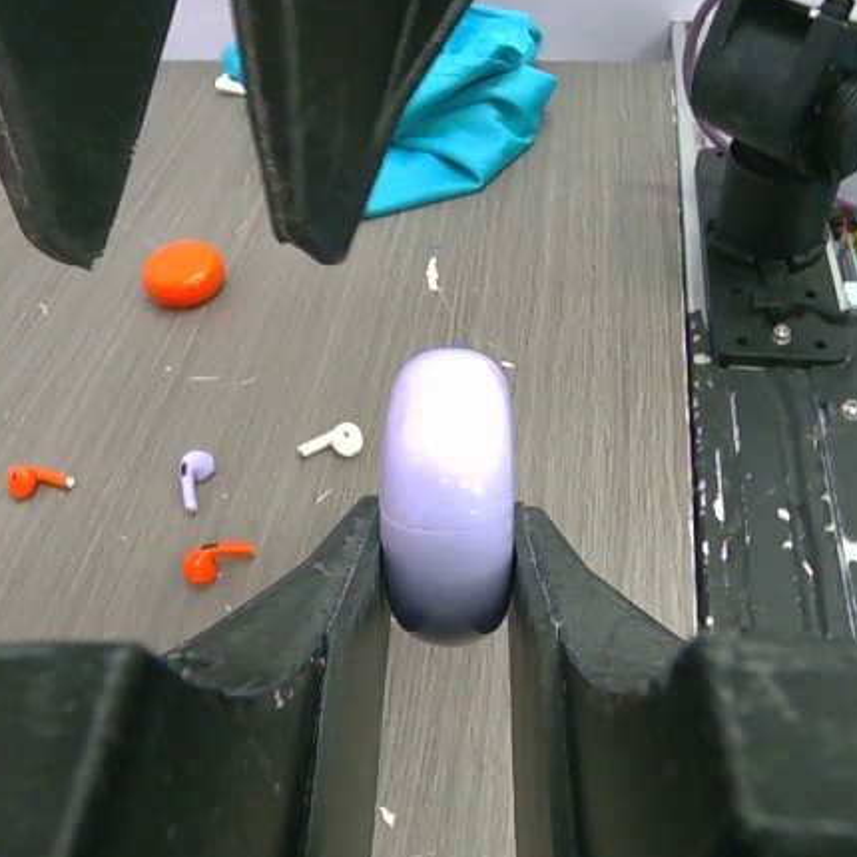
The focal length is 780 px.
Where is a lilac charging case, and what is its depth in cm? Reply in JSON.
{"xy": [447, 493], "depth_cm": 11.1}
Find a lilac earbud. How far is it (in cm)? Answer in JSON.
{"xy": [196, 465], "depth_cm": 38.7}
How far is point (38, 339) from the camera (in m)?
0.473
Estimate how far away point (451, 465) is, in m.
0.112
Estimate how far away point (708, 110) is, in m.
0.393
